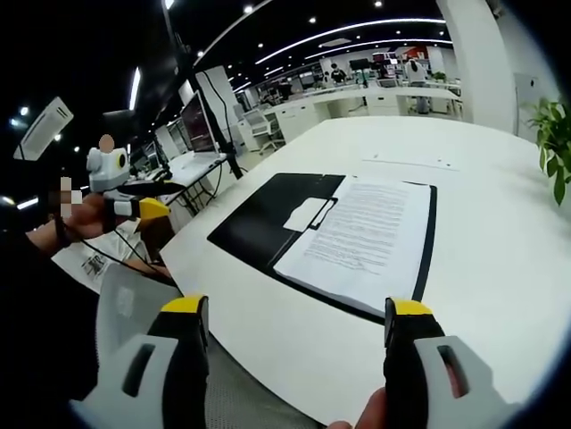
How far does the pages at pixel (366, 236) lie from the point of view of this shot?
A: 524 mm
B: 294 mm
B
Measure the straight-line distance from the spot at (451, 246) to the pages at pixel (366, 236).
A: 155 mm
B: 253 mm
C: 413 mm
A
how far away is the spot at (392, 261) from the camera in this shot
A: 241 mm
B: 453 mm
A
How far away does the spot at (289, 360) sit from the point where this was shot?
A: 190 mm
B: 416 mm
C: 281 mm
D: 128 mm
A
